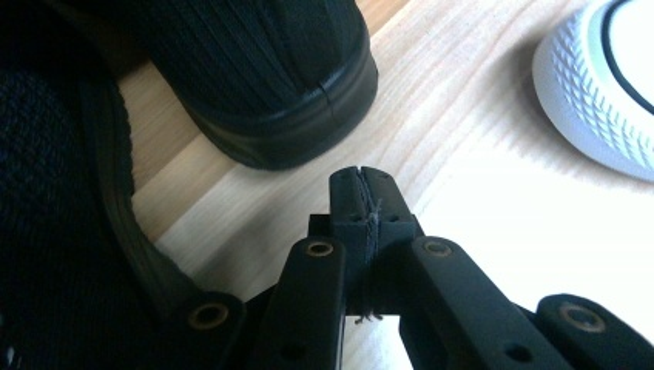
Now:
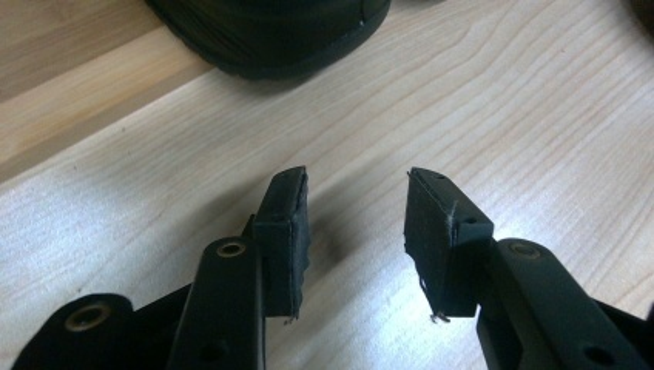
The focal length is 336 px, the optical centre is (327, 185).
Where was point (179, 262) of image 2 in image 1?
out of view
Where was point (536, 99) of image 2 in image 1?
hidden
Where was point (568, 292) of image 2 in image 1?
on the gripper
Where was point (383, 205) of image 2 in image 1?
out of view
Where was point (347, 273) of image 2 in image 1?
out of view
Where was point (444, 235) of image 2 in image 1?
on the gripper
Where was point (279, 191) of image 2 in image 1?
on the gripper
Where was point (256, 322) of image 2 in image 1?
on the gripper
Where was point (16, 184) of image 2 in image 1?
out of view
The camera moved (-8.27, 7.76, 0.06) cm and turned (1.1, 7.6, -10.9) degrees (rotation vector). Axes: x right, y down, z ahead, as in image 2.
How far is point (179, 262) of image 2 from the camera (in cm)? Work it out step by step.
In image 1: out of view, so can't triangulate
Depth ~ 12.1 cm
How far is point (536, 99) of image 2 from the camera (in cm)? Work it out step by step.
In image 1: hidden, so can't triangulate
Depth ~ 16.0 cm
